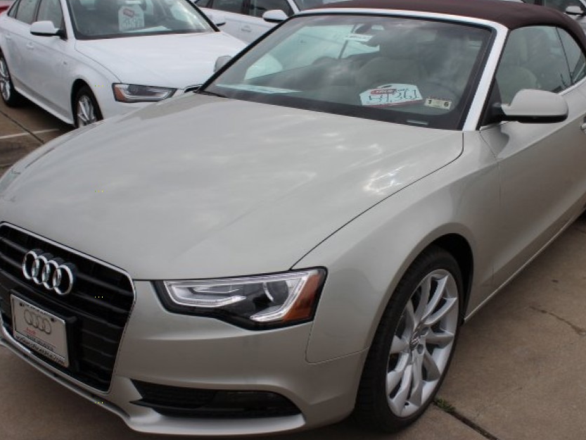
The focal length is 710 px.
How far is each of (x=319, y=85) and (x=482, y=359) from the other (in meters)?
1.49

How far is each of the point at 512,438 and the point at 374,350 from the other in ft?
2.49

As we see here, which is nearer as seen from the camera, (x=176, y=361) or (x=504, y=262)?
(x=176, y=361)

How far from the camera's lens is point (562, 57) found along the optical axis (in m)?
4.01

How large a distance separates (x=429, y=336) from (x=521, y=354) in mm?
726

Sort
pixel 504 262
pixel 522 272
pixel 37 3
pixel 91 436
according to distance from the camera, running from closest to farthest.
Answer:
1. pixel 91 436
2. pixel 504 262
3. pixel 522 272
4. pixel 37 3

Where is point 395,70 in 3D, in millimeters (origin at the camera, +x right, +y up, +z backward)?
(480, 701, -3306)

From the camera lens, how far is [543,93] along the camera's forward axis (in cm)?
306

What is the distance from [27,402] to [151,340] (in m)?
1.03

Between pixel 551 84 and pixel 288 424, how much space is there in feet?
8.14

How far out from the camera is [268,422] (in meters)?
2.26

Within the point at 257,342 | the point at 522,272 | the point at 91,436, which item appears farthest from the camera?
the point at 522,272

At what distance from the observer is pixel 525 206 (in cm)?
325

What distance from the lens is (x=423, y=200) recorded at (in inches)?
99.2

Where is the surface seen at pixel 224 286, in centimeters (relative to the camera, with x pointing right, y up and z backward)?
(-21, -20, -214)

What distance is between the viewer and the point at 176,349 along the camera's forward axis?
2140 millimetres

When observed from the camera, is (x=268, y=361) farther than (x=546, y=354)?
No

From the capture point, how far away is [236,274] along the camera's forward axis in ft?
7.03

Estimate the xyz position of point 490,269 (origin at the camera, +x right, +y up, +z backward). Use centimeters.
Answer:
(86, -21, -305)

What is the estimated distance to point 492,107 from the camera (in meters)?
3.07

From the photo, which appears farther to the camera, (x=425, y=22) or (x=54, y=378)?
(x=425, y=22)

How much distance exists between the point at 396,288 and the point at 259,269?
20.6 inches

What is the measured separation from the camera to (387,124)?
9.93 ft
